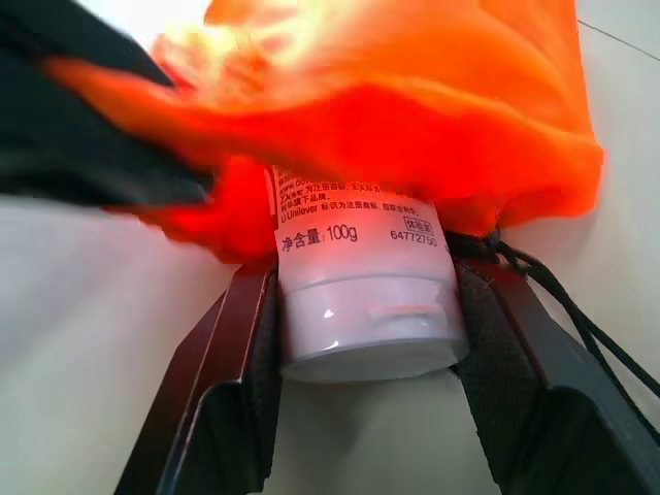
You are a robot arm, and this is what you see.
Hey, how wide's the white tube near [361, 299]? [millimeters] 35 mm
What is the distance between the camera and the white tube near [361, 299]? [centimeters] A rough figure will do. 7 cm
